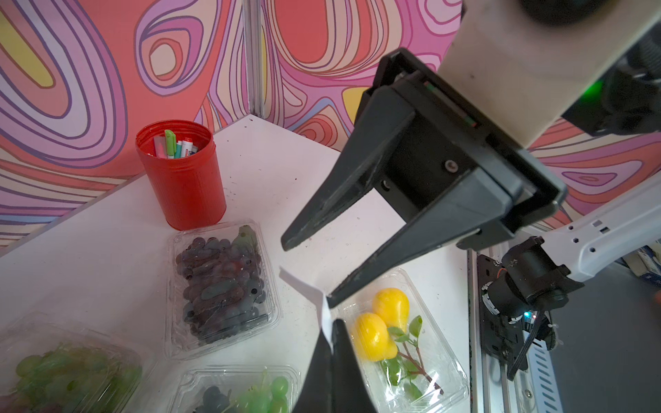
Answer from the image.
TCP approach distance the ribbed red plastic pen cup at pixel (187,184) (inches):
10.9
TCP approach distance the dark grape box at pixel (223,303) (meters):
0.146
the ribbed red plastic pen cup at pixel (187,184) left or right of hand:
left
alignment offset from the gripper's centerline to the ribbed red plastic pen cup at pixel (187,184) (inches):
9.1 left; 2.1 down
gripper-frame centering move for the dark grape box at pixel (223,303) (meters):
0.138 left; 0.152 down
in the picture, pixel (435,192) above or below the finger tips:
above
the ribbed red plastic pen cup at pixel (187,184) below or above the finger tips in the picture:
above
